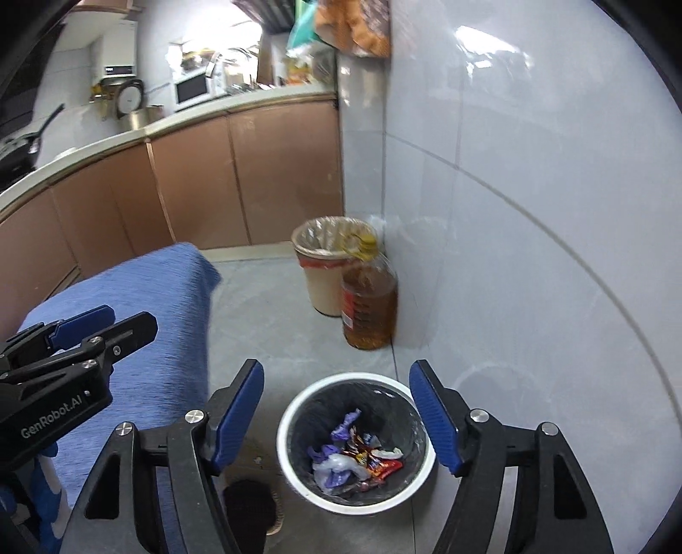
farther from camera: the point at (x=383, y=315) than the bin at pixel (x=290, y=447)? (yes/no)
Yes
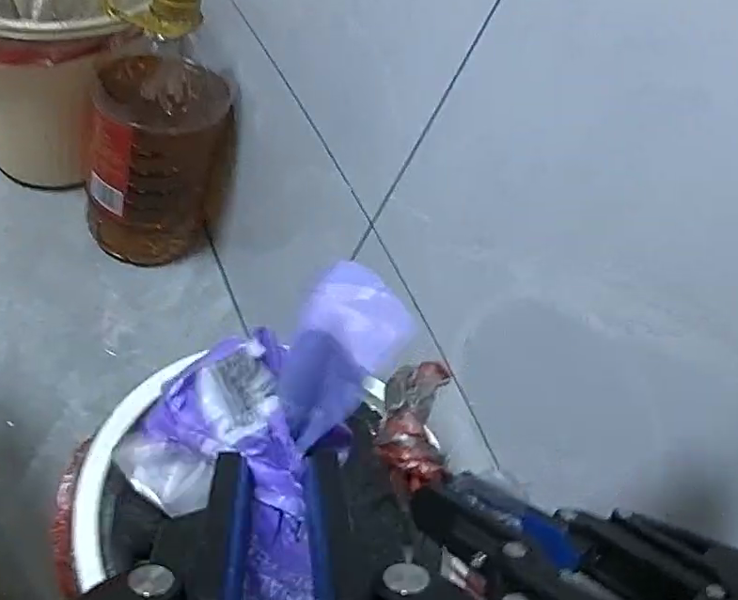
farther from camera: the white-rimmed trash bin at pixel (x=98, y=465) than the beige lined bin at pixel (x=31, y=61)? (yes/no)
No
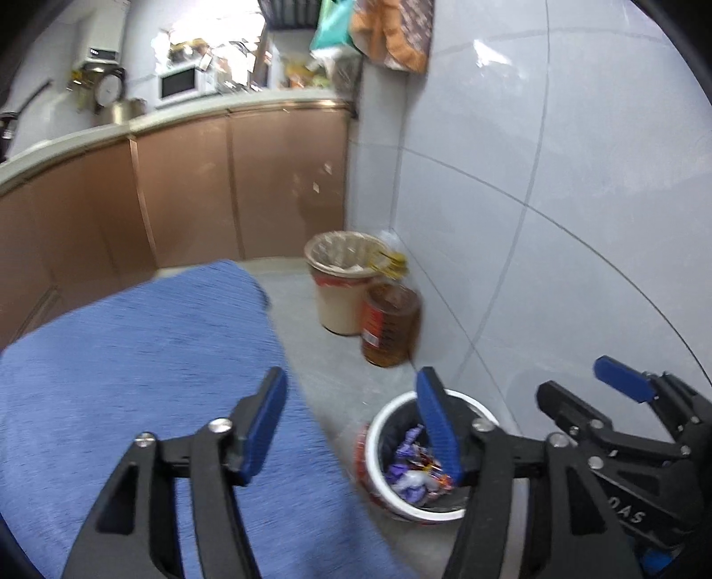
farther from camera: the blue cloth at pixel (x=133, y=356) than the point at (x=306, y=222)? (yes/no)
No
